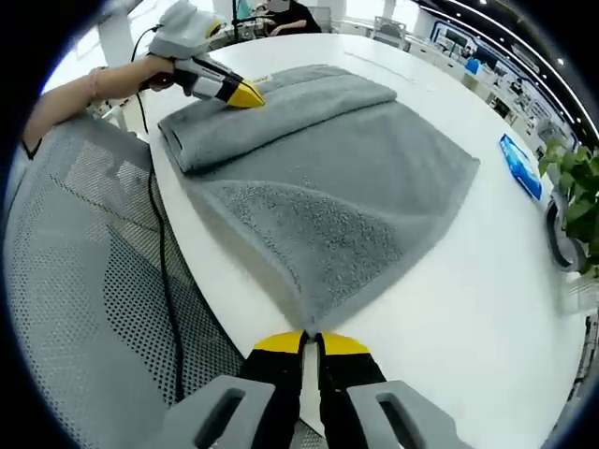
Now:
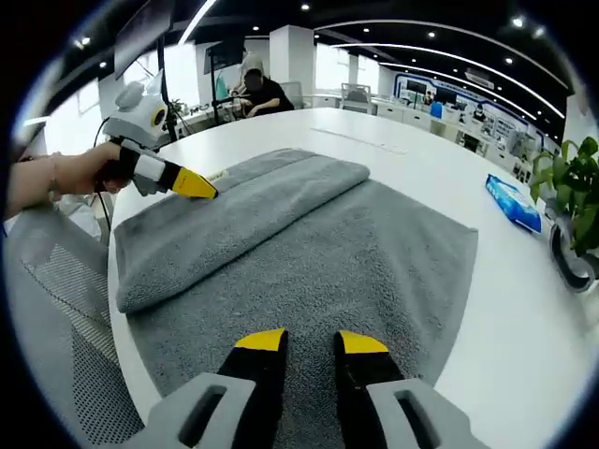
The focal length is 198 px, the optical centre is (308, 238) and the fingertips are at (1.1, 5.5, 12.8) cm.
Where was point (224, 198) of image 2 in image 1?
[271, 95]
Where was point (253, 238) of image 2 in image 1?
[304, 121]
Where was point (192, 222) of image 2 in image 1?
[240, 111]
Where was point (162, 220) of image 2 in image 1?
[209, 112]
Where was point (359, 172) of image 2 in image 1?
[388, 93]
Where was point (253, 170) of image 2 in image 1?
[297, 77]
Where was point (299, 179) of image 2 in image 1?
[338, 88]
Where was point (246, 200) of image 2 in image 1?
[293, 97]
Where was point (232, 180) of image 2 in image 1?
[278, 82]
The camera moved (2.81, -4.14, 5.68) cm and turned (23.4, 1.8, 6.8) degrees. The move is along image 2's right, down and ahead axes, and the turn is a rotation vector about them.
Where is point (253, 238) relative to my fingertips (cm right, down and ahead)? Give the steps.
In image 1: (304, 121)
Lens distortion: noticeable, but triangulation still works here
Corrected for the turn = (304, 121) rotated by (-23.4, -1.8, -6.8) degrees = (291, 214)
Shift in x = 291 - 253 = 38 px
Pixels from centre = 291 - 308 = -17 px
Depth = (focal length * move right - pixels from centre * move ahead) / shift = (198 * 2.81 - (-17) * 5.68) / 38 = (556.38 - (-96.56)) / 38 = 652.94 / 38 = 17.2 cm
Right of the camera = (x - centre x) * depth / focal length = (253 - 308) * 17.2 / 198 = -4.8 cm
Down from the camera = (y - centre y) * depth / focal length = (238 - 238) * 17.2 / 198 = 0.0 cm
From the fingertips = (right, down, depth) - fingertips = (-4.8, 0.0, 17.2) - (1.1, 5.5, 12.8) = (-5.9, -5.5, 4.4) cm
Between the fingers? no
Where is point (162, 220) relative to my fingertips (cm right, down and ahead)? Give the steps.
In image 1: (209, 112)
Lens distortion: too large to triangulate
Estimated depth: about 19.8 cm
Right of the camera: about -18.3 cm
Down from the camera: about -2.3 cm
From the fingertips = (right, down, depth) - fingertips = (-18.3, -2.3, 19.8) - (1.1, 5.5, 12.8) = (-19.4, -7.8, 7.0) cm
Between the fingers? no
